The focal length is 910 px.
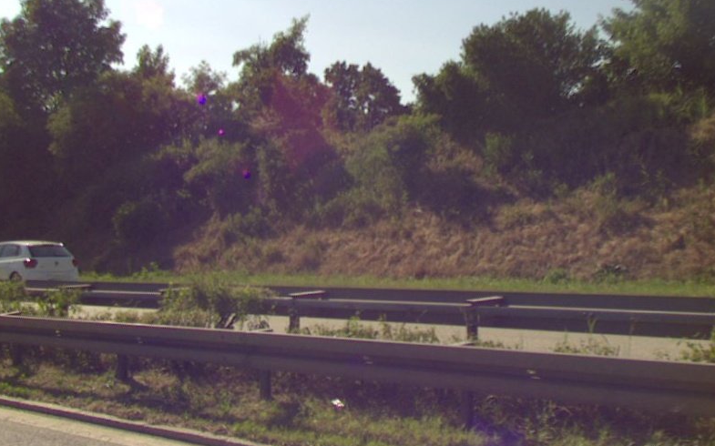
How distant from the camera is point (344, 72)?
4160 centimetres

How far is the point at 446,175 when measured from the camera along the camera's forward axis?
1290 inches

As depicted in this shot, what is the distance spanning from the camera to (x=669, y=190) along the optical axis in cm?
2685

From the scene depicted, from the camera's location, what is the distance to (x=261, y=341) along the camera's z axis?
23.8ft

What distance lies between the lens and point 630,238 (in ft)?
84.1

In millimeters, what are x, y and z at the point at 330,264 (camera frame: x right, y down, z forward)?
(-956, 1370, 30555)

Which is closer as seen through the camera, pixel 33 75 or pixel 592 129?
pixel 592 129

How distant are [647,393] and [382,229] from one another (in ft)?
85.0

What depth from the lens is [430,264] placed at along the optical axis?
2829 cm

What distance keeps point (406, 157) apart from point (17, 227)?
74.8 feet

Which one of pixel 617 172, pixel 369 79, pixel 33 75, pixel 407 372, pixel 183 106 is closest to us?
pixel 407 372

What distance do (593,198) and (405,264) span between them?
597cm

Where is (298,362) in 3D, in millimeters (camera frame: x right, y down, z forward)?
(-468, 1057, 7012)

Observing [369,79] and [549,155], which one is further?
[369,79]

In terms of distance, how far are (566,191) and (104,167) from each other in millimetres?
23775

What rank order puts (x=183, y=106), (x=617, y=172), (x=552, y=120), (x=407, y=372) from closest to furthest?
(x=407, y=372) < (x=617, y=172) < (x=552, y=120) < (x=183, y=106)

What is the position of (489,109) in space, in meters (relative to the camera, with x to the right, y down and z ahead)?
(4.56, -3.83, 32.29)

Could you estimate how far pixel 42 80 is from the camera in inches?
2146

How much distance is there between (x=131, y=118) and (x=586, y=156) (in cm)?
2349

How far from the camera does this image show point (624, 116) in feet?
99.6

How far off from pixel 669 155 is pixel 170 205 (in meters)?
20.2

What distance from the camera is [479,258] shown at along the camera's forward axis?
27.7 metres
